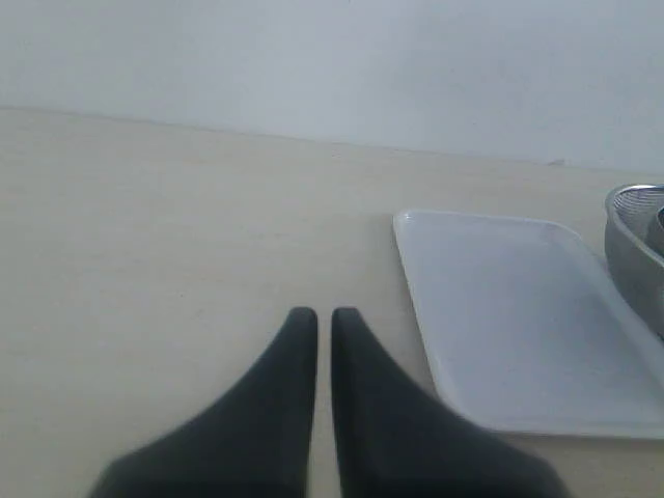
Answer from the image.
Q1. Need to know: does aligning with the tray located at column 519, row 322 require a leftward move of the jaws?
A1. No

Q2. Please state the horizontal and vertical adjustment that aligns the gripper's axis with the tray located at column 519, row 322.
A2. Right: 5.8 inches, down: 5.6 inches

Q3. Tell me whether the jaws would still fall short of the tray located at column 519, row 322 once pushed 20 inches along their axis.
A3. No

